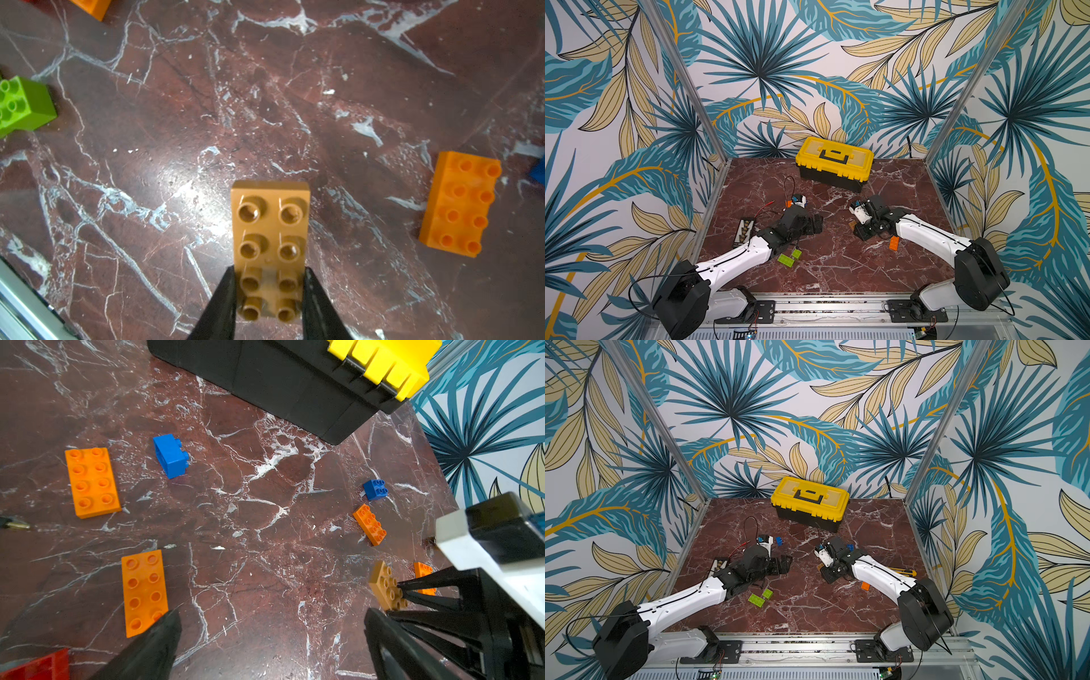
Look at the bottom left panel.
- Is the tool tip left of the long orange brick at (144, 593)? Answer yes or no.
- no
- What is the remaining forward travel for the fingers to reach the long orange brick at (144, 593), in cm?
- Close to 5.9 centimetres.
